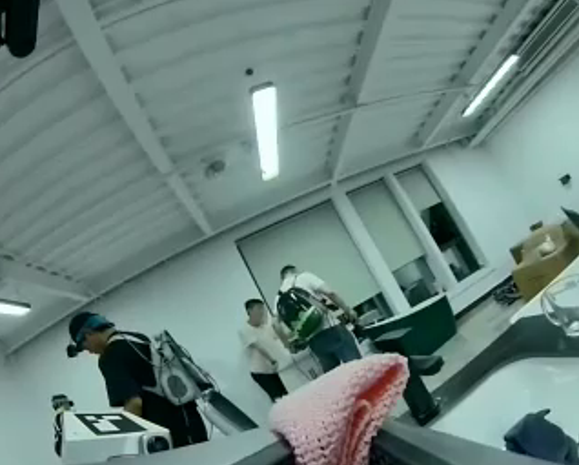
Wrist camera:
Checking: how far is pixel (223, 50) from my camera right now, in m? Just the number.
1.867

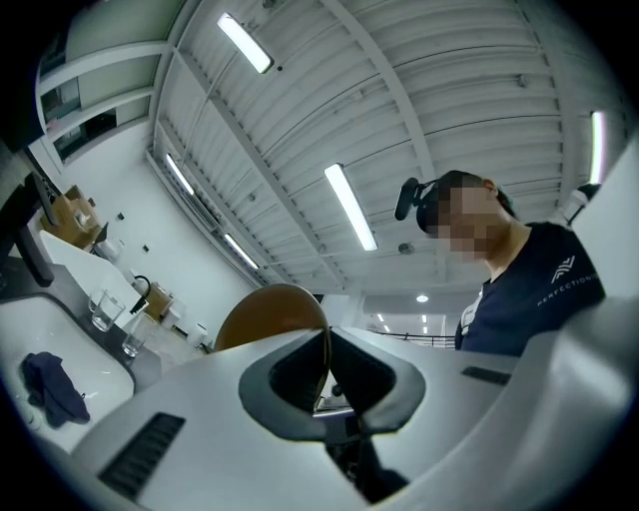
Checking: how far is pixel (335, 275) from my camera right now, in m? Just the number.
3.035

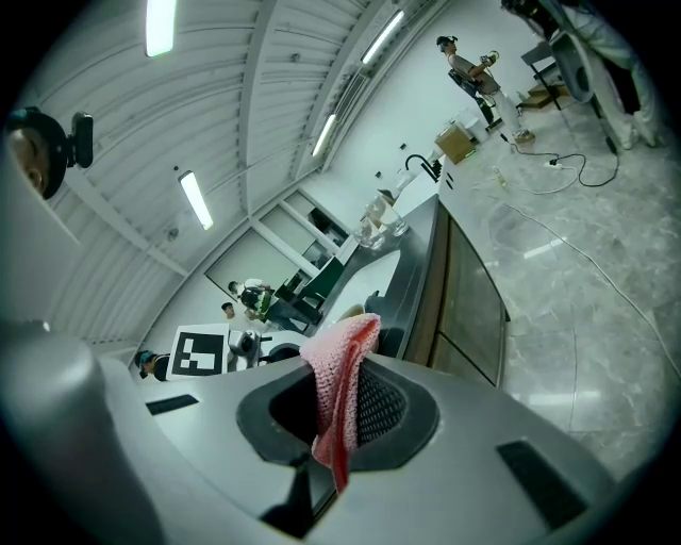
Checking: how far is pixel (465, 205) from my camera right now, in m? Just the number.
1.210

